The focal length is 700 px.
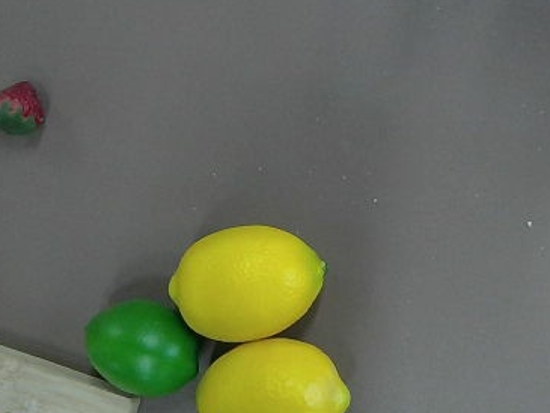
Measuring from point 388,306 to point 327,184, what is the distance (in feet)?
0.283

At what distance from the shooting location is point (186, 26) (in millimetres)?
468

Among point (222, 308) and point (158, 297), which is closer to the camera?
point (222, 308)

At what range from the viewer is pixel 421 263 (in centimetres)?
43.6

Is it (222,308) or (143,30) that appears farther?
(143,30)

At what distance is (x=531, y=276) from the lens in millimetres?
423

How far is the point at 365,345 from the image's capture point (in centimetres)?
44.1

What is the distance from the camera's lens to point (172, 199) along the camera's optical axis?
46.7 centimetres

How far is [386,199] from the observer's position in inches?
17.35

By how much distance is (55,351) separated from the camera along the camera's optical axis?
1.568 ft

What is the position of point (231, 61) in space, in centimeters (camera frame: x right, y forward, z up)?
(-2.9, 46.2, 9.7)

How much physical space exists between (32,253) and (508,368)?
0.317 m

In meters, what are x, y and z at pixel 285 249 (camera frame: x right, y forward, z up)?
(0.006, 0.405, -0.025)

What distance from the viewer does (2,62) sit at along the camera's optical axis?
1.612 ft

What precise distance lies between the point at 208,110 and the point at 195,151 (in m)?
0.028

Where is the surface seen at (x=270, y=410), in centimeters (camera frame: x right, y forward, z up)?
(-0.2, 38.9, -11.1)

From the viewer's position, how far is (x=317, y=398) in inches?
15.37

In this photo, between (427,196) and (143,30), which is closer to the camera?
(427,196)

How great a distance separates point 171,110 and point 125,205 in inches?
2.73

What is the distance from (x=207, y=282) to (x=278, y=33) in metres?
0.171

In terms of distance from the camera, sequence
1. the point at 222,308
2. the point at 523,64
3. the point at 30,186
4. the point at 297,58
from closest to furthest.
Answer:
the point at 222,308 < the point at 523,64 < the point at 297,58 < the point at 30,186

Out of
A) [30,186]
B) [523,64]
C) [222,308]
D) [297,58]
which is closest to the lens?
[222,308]

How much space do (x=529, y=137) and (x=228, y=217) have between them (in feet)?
0.655
